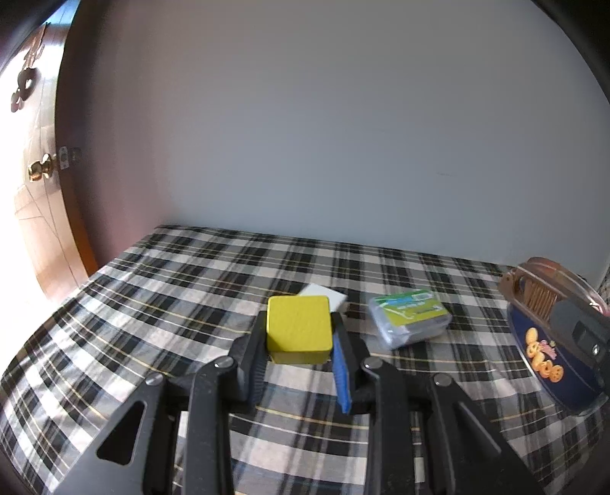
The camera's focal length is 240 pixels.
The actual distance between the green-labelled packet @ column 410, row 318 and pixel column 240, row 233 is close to 30.9 cm.
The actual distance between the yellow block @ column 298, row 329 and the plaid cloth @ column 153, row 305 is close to 21.7 cm.
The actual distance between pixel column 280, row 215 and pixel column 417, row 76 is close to 32.7 cm.
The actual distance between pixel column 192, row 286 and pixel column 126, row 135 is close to 40.9 cm.
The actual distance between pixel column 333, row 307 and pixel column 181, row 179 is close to 37.6 cm.
